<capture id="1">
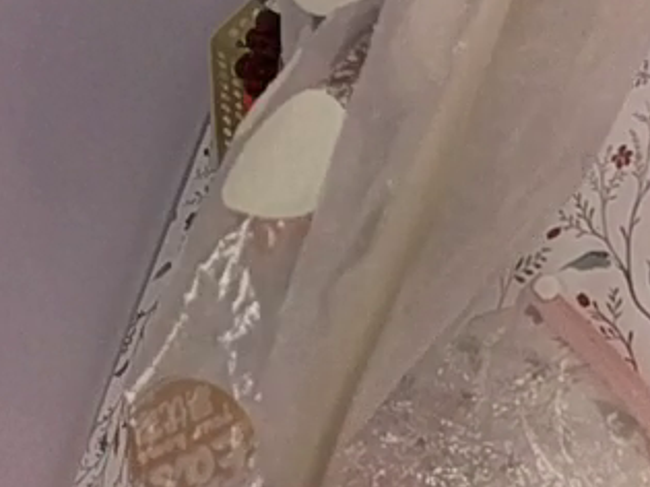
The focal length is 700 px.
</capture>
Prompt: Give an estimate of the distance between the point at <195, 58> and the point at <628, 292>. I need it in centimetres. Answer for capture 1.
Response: 56.1 centimeters

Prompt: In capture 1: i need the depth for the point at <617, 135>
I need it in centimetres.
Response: 40.5 centimeters

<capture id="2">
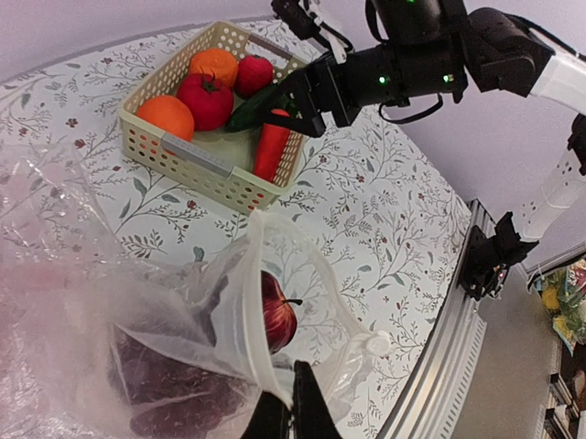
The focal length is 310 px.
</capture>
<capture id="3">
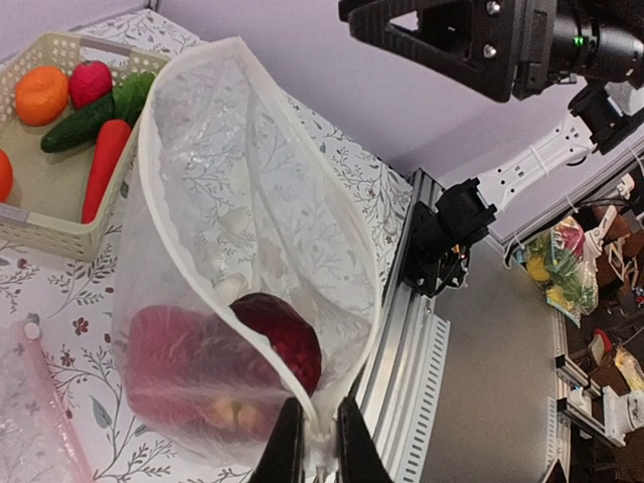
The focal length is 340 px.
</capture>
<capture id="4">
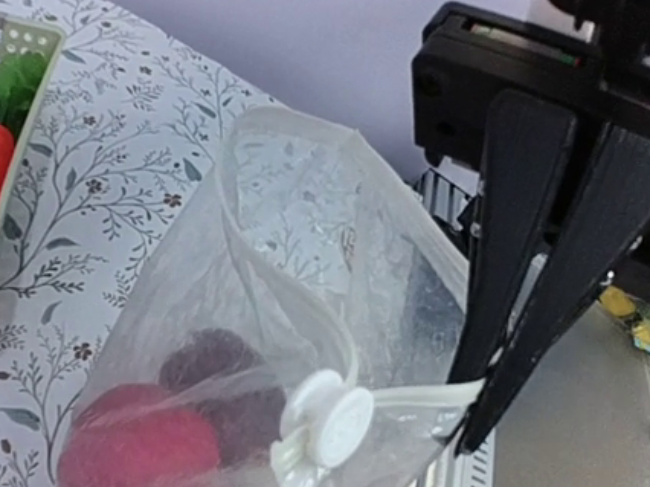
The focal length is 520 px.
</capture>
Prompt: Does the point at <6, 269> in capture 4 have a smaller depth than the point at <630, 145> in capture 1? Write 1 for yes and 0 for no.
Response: 1

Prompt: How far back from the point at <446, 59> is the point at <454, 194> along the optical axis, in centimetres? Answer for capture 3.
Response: 33.5 centimeters

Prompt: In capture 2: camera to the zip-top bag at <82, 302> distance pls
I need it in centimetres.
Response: 24.8 centimeters

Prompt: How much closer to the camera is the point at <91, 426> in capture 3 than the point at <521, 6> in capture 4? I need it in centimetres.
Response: 34.7 centimeters

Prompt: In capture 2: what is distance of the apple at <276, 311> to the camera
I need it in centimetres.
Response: 21.6 centimeters

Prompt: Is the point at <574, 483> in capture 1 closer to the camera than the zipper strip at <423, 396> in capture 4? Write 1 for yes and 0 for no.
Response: 0

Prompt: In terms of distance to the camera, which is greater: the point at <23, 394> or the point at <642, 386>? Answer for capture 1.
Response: The point at <23, 394>

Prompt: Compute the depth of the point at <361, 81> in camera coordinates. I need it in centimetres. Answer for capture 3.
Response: 61.7 centimeters

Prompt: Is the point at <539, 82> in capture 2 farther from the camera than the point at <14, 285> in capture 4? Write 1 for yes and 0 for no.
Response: 0

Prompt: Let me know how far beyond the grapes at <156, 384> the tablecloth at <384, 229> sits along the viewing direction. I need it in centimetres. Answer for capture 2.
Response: 25.6 centimeters

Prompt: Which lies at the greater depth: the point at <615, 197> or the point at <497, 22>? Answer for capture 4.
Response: The point at <497, 22>

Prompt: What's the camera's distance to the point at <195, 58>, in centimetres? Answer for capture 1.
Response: 76.6 centimeters

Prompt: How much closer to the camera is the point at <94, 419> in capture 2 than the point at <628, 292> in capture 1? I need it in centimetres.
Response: 16.4 centimeters

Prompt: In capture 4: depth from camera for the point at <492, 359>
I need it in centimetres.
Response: 10.9 centimeters

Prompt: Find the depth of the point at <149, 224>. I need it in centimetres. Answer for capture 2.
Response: 32.5 centimeters

